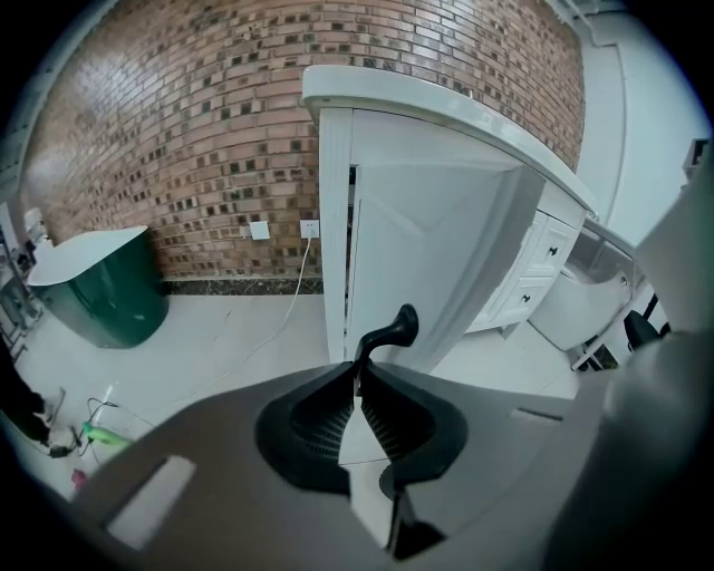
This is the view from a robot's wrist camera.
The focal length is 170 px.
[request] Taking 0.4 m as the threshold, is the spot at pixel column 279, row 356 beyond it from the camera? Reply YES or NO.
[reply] YES
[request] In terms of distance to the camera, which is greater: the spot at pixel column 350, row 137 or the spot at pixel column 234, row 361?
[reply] the spot at pixel column 234, row 361
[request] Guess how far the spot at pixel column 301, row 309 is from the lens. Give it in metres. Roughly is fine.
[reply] 0.83 m
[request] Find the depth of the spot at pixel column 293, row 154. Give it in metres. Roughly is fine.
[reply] 0.55 m
